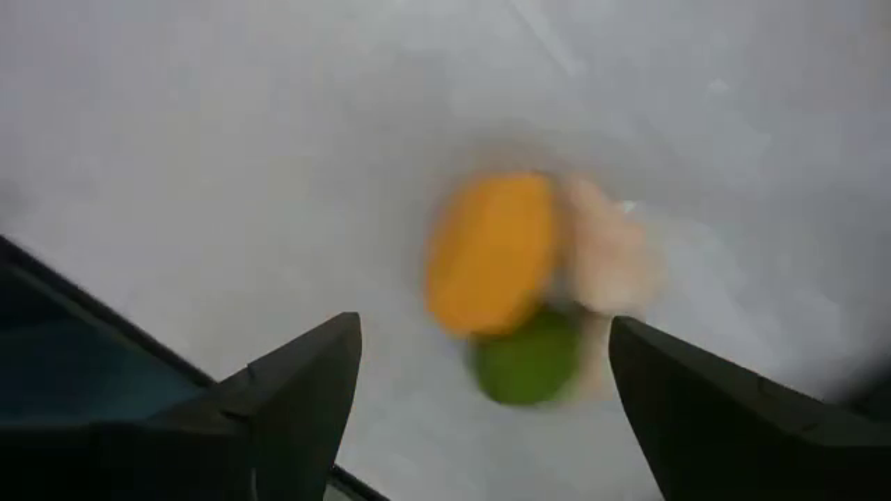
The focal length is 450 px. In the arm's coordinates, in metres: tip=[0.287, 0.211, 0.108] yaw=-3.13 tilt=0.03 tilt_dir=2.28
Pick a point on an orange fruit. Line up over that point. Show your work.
Orange fruit: at (490, 253)
Going straight down, the gripper lands at: (473, 239)
Gap right in the picture ≈ 0.007 m
Gap up in the picture ≈ -0.005 m
Picture right, in the arm's axes = (cos(yaw), sin(yaw)) = (cos(-3.13), sin(-3.13)) = (-1.000, -0.012)
Picture up, in the arm's axes = (-sin(yaw), cos(yaw)) = (0.012, -1.000)
Move = gap right * picture right + gap up * picture up = 0.007 * (-1.000, -0.012) + (-0.005) * (0.012, -1.000) = (-0.007, 0.005) m
New position = tip + move = (0.287, 0.211) + (-0.007, 0.005) = (0.280, 0.216) m
Length of the move = sqrt((-0.007)^2 + 0.005^2) = 0.009 m
Lined up already (within 0.02 m)? 0.009 < 0.02, so yes
